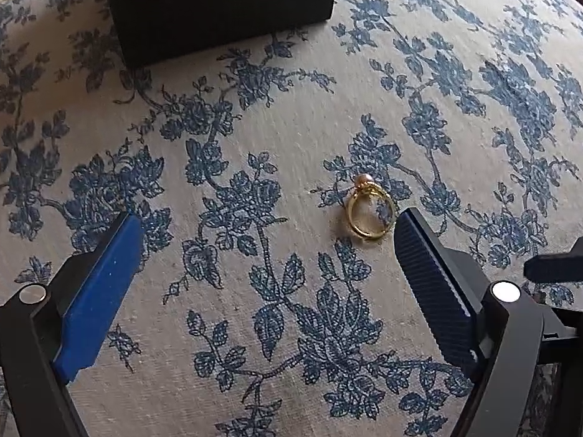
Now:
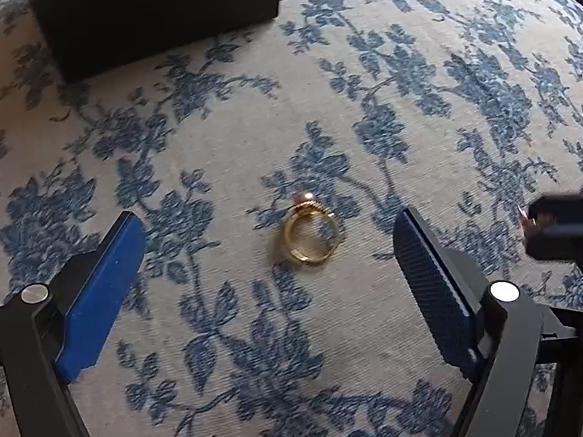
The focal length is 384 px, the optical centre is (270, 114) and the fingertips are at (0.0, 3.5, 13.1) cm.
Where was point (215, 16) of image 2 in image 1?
[273, 15]
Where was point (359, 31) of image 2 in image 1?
[404, 36]
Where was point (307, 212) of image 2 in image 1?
[367, 192]
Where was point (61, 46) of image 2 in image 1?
[126, 33]
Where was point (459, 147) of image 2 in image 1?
[494, 144]
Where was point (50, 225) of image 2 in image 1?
[117, 200]
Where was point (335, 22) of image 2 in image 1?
[382, 27]
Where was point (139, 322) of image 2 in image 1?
[210, 292]
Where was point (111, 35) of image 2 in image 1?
[178, 25]
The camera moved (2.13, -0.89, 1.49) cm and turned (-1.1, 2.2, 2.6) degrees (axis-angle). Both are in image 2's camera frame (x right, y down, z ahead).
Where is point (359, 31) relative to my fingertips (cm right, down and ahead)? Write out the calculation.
Match in image 1: (404, 36)
Lens distortion: too large to triangulate
Depth by eye ≈ 21.5 cm
Right of the camera ≈ 5.2 cm
Down from the camera ≈ -4.8 cm
Offset = (right, down, depth) − fingertips = (5.2, -4.8, 21.5) − (0.0, 3.5, 13.1) = (5.2, -8.3, 8.4) cm
Between the fingers? no
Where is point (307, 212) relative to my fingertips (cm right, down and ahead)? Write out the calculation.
Match in image 1: (367, 192)
Lens distortion: small
Without the rotation = (367, 192) rotated by (1.1, -2.2, -2.6) degrees = (354, 180)
Parallax in x = 354 − 307 = 47 px
Pixels from centre = 354 − 270 = 84 px
Depth = (focal length × move right − pixels from centre × move ahead) / parallax = (384 × 2.13 − 84 × 1.49) / 47 = (817.92 − 125.16) / 47 = 692.76 / 47 = 14.7 cm
Right of the camera = (x − centre x) × depth / focal length = (307 − 270) × 14.7 / 384 = 1.4 cm
Down from the camera = (y − centre y) × depth / focal length = (212 − 114) × 14.7 / 384 = 3.8 cm
Offset = (right, down, depth) − fingertips = (1.4, 3.8, 14.7) − (0.0, 3.5, 13.1) = (1.4, 0.3, 1.6) cm
Between the fingers? maybe
